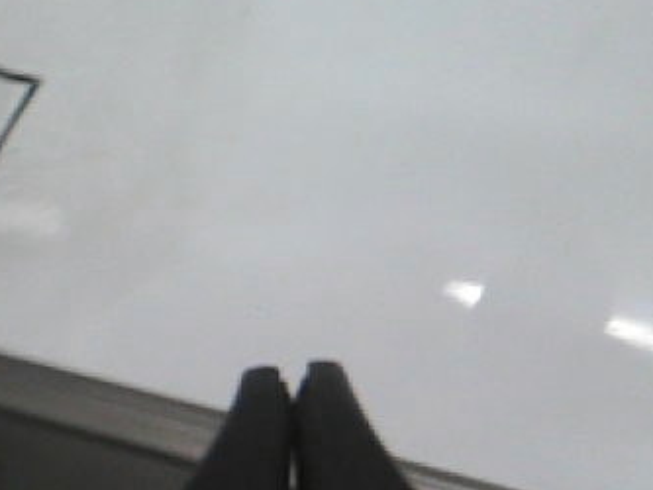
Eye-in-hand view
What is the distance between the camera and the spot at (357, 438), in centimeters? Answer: ~9.7 cm
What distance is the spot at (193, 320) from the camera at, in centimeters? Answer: ~32.9 cm
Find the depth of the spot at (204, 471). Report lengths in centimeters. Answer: ~8.9 cm
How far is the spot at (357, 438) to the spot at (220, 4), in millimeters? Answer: ~256 mm
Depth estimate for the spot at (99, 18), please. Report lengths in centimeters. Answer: ~33.9 cm
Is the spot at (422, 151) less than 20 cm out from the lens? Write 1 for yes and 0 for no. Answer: 0
